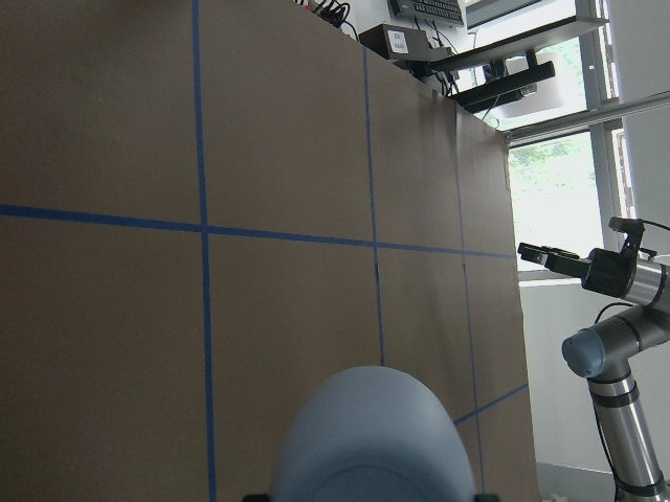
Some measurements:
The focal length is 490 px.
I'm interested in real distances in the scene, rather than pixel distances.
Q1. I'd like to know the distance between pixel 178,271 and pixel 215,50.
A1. Looks like 0.313 meters.

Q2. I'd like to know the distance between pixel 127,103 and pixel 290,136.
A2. Looks like 0.273 meters.

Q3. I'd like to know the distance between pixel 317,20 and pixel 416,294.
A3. Looks like 0.571 meters.

